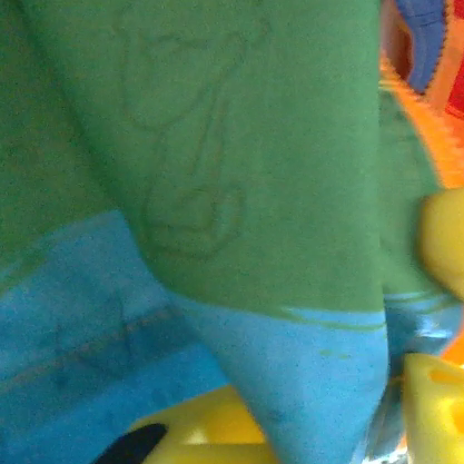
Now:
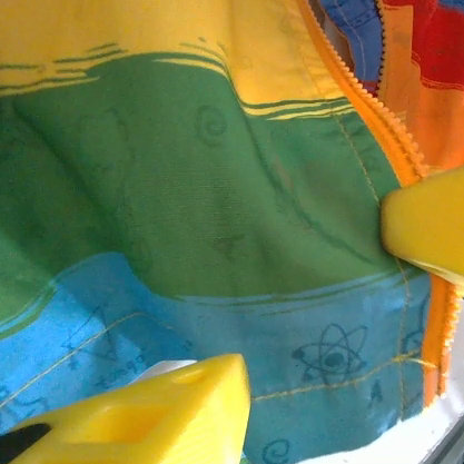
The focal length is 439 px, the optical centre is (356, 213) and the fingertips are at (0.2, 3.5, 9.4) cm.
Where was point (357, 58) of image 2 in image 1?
[417, 60]
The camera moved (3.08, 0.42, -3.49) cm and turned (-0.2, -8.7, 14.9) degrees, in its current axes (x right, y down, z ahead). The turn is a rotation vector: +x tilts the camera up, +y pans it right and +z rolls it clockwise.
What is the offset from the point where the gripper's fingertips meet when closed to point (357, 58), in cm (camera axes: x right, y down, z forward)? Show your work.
Match in image 1: (417, 60)
Lens distortion: small
With the camera's turn undone = (417, 60) rotated by (0.2, 8.7, -14.9) degrees = (443, 35)
Disparity in x = 443 - 357 = 86 px
Pixels from centre = 443 - 356 = 87 px
Depth = (focal length · move right - pixels from centre · move ahead) / disparity = (439 · 3.08 - 87 · (-3.49)) / 86 = (1352.12 - (-303.63)) / 86 = 1655.75 / 86 = 19.3 cm
Right of the camera = (x - centre x) · depth / focal length = (357 - 356) · 19.3 / 439 = 0.0 cm
Down from the camera = (y - centre y) · depth / focal length = (58 - 213) · 19.3 / 439 = -6.8 cm
Offset = (right, down, depth) - fingertips = (0.0, -6.8, 19.3) - (0.2, 3.5, 9.4) = (-0.2, -10.3, 9.9) cm
Between the fingers? no
